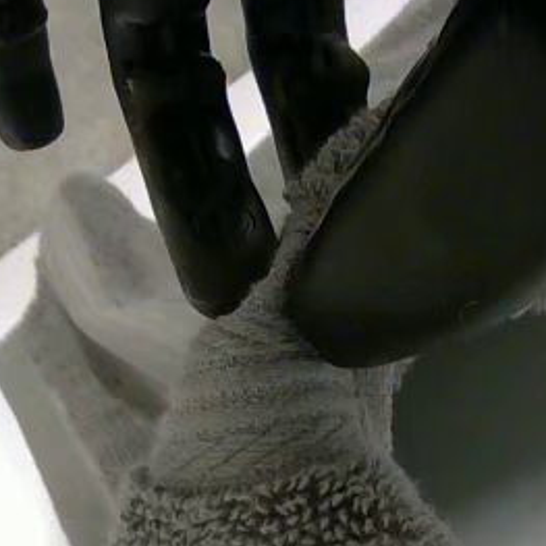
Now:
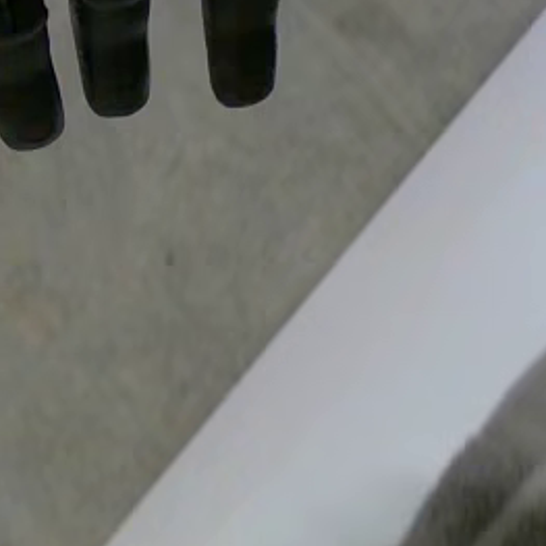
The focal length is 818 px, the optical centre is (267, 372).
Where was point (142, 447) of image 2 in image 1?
out of view
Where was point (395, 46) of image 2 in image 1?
out of view
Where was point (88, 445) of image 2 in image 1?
out of view
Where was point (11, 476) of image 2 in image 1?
out of view
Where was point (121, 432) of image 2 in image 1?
out of view
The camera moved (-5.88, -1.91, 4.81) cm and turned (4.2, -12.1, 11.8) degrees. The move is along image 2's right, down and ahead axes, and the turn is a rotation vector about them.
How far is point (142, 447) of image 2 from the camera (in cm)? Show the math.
Match in image 1: out of view, so can't triangulate
Depth ≈ 61.2 cm
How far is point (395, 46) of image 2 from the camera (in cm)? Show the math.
Match in image 1: out of view, so can't triangulate
Depth ≈ 63.5 cm
